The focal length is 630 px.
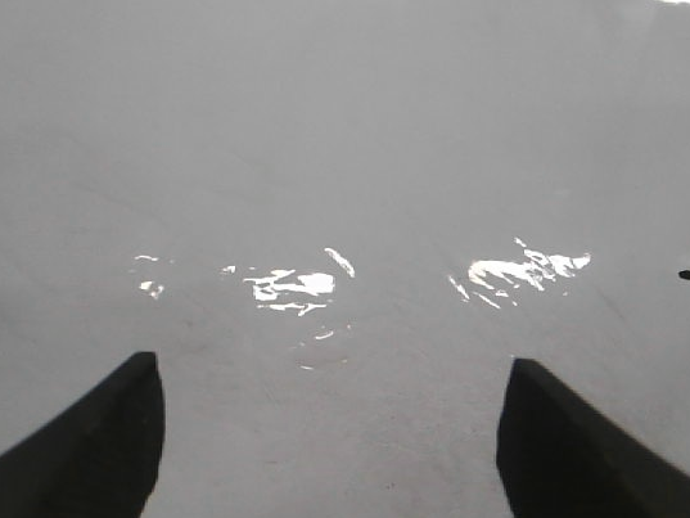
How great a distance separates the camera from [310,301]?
0.233 meters

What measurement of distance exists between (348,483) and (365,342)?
52mm

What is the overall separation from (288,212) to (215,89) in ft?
0.165

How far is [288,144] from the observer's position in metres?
0.228

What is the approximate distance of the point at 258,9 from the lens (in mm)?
222

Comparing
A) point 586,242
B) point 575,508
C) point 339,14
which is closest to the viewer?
point 575,508

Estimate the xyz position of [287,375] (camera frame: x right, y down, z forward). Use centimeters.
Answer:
(-2.1, 4.2, 23.1)

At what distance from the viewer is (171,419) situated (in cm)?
21.8

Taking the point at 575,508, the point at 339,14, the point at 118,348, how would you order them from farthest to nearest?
the point at 339,14 → the point at 118,348 → the point at 575,508

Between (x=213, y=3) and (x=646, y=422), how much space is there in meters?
0.251

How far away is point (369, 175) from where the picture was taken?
239mm

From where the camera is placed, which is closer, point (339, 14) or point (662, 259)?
point (339, 14)

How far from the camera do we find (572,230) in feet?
0.890

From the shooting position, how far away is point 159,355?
215 mm

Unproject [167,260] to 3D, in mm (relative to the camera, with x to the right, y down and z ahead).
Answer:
(-60, 0, 215)

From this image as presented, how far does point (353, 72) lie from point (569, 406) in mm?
169

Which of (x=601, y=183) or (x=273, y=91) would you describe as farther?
(x=601, y=183)

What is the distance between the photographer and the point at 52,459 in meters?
0.078

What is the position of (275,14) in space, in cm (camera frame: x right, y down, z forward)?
(-2.5, -8.8, 22.4)

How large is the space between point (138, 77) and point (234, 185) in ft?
0.157

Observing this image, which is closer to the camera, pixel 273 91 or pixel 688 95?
pixel 273 91

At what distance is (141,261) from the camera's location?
21.2cm

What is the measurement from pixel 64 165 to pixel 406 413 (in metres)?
0.152
